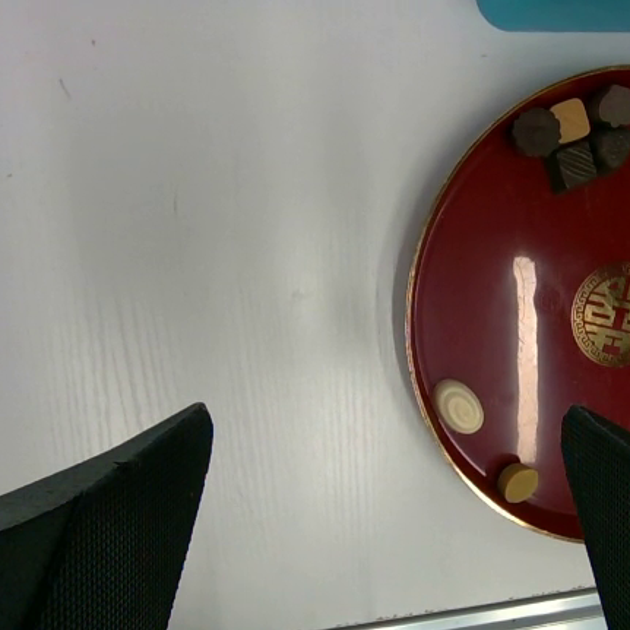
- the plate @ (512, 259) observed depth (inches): 14.2
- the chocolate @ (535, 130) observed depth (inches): 13.2
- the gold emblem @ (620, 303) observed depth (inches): 15.0
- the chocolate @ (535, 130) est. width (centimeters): 2.9
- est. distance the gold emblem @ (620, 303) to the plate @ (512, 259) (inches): 3.2
